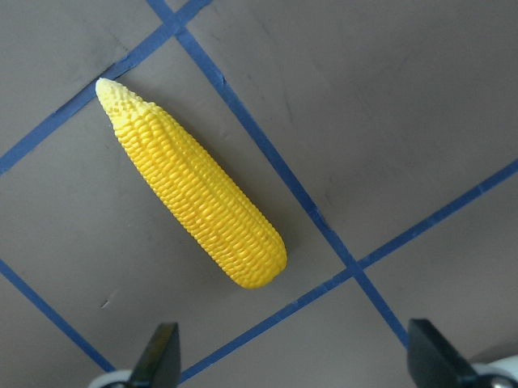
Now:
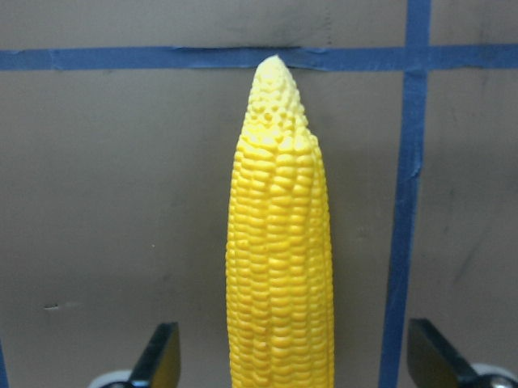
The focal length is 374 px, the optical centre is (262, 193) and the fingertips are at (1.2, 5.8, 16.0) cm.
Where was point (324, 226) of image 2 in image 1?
[188, 142]
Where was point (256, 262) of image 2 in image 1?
[164, 183]
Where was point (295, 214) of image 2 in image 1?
[164, 145]
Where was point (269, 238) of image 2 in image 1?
[160, 166]
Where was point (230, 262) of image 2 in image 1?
[158, 195]
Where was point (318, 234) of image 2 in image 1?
[186, 147]
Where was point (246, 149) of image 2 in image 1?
[118, 133]
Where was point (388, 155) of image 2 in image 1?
[202, 83]
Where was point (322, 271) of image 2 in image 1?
[203, 164]
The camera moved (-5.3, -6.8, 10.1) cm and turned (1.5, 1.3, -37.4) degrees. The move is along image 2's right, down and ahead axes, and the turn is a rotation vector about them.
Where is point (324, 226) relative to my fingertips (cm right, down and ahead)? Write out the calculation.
Match in image 1: (188, 142)
Lens distortion: small
Corrected for the turn = (188, 142) rotated by (-1.5, -1.3, 37.4) degrees = (223, 114)
Parallax in y = 114 − 226 = -112 px
Pixels from centre = 114 − 193 = -79 px
Depth = (focal length × move down − pixels from centre × move ahead) / parallax = (374 × (-6.8) − (-79) × 10.1) / (-112) = (-2543.2 − (-797.9)) / (-112) = -1745.3 / (-112) = 15.6 cm
Right of the camera = (x − centre x) × depth / focal length = (324 − 262) × 15.6 / 374 = 2.6 cm
Down from the camera = (y − centre y) × depth / focal length = (226 − 193) × 15.6 / 374 = 1.4 cm
Offset = (right, down, depth) − fingertips = (2.6, 1.4, 15.6) − (1.2, 5.8, 16.0) = (1.4, -4.4, -0.4) cm
If I closed now, would that point be between the fingertips? no
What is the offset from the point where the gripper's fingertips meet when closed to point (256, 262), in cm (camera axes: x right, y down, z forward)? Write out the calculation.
Match in image 1: (164, 183)
Lens distortion: small
Corrected for the turn = (164, 183) rotated by (-1.5, -1.3, 37.4) degrees = (179, 132)
Parallax in y = 132 − 262 = -130 px
Pixels from centre = 132 − 193 = -61 px
Depth = (focal length × move down − pixels from centre × move ahead) / parallax = (374 × (-6.8) − (-61) × 10.1) / (-130) = (-2543.2 − (-616.1)) / (-130) = -1927.1 / (-130) = 14.8 cm
Right of the camera = (x − centre x) × depth / focal length = (256 − 262) × 14.8 / 374 = -0.2 cm
Down from the camera = (y − centre y) × depth / focal length = (262 − 193) × 14.8 / 374 = 2.7 cm
Offset = (right, down, depth) − fingertips = (-0.2, 2.7, 14.8) − (1.2, 5.8, 16.0) = (-1.4, -3.1, -1.2) cm
If I closed now, would that point be between the fingertips? no
